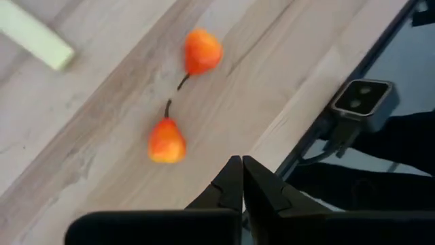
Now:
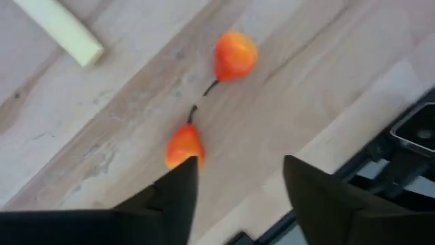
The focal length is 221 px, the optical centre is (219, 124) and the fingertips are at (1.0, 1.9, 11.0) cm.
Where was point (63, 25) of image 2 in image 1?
[27, 28]
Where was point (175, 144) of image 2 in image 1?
[156, 138]
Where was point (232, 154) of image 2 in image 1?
[208, 142]
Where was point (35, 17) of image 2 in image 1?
out of view
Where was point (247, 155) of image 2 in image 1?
[221, 141]
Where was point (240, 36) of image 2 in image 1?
[205, 33]
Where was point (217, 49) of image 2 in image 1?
[186, 46]
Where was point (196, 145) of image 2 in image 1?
[177, 136]
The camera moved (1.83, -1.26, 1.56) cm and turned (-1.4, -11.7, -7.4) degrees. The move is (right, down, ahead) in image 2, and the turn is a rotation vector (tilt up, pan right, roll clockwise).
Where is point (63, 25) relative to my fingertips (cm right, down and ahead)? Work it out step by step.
Same point in image 1: (27, 28)
Lens distortion: small
With the camera's turn undone = (27, 28) rotated by (1.4, 11.7, 7.4) degrees = (105, 16)
Shift in x = 105 − 63 = 42 px
Pixels from centre = 105 − 219 = -114 px
Depth = (focal length × move right − pixels from centre × move ahead) / shift = (221 × 1.83 − (-114) × 1.56) / 42 = (404.43 − (-177.84)) / 42 = 582.27 / 42 = 13.9 cm
Right of the camera = (x − centre x) × depth / focal length = (63 − 219) × 13.9 / 221 = -9.8 cm
Down from the camera = (y − centre y) × depth / focal length = (25 − 124) × 13.9 / 221 = -6.2 cm
From the fingertips = (right, down, depth) − fingertips = (-9.8, -6.2, 13.9) − (1.0, 1.9, 11.0) = (-10.8, -8.1, 2.9) cm
Between the fingers? no
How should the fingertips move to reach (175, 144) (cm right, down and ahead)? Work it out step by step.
Same point in image 1: (156, 138)
Lens distortion: small
With the camera's turn undone = (156, 138) rotated by (1.4, 11.7, 7.4) degrees = (202, 127)
Shift in x = 202 − 175 = 27 px
Pixels from centre = 202 − 219 = -17 px
Depth = (focal length × move right − pixels from centre × move ahead) / shift = (221 × 1.83 − (-17) × 1.56) / 27 = (404.43 − (-26.52)) / 27 = 430.95 / 27 = 16.0 cm
Right of the camera = (x − centre x) × depth / focal length = (175 − 219) × 16.0 / 221 = -3.2 cm
Down from the camera = (y − centre y) × depth / focal length = (144 − 124) × 16.0 / 221 = 1.4 cm
From the fingertips = (right, down, depth) − fingertips = (-3.2, 1.4, 16.0) − (1.0, 1.9, 11.0) = (-4.2, -0.5, 5.0) cm
Between the fingers? no
